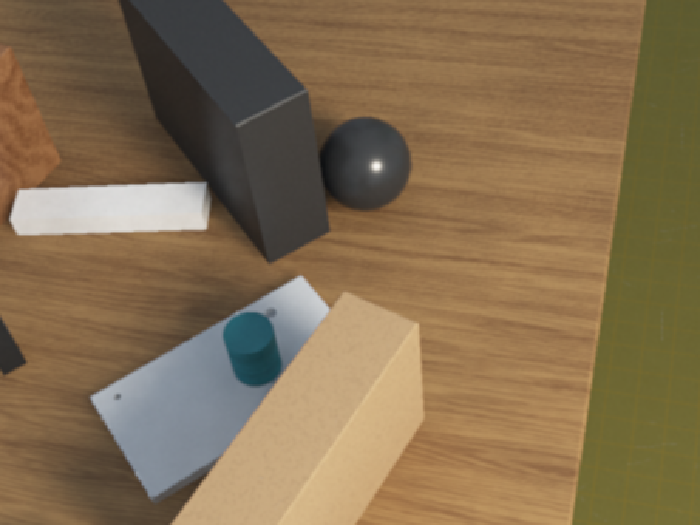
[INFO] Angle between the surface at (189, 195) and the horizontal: 0°
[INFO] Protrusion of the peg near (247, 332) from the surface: 3.9 cm
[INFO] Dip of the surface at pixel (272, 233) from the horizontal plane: 90°
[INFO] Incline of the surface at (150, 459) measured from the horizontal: 0°
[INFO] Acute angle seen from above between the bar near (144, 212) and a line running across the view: 2°
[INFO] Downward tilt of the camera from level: 51°
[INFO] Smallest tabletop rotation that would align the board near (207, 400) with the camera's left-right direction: 34°
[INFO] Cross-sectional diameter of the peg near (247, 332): 3.2 cm
